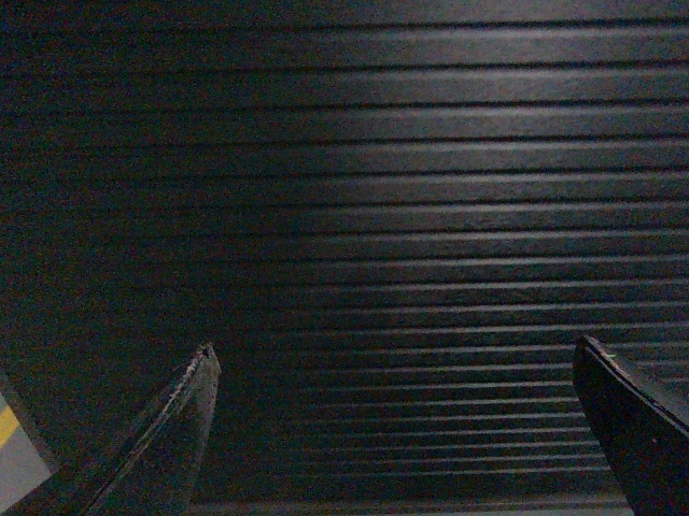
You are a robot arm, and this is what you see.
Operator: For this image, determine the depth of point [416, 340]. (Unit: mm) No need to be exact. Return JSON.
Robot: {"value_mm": 371}
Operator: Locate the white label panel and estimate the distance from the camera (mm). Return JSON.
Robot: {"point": null, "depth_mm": null}
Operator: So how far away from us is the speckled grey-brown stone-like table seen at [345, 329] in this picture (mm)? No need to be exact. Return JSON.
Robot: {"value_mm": null}
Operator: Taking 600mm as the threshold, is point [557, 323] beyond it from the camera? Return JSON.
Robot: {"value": false}
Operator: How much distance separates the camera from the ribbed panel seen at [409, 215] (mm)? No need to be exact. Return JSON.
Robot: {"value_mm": 311}
